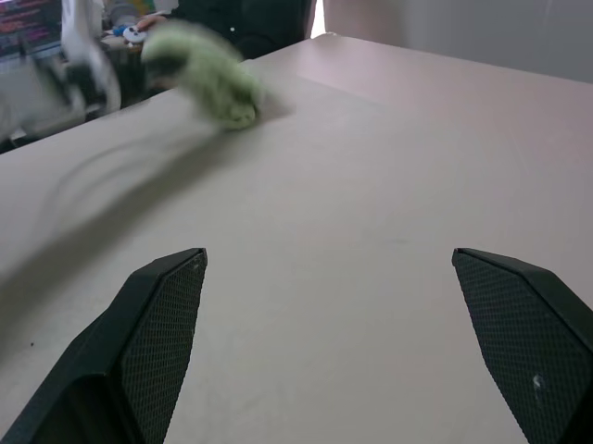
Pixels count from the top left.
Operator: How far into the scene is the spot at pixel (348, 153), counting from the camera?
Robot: About 404 millimeters
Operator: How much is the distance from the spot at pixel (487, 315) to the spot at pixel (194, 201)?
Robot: About 326 millimeters
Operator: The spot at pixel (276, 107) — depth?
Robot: About 521 millimeters
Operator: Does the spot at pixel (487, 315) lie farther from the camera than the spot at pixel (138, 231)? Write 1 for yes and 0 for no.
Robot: 0
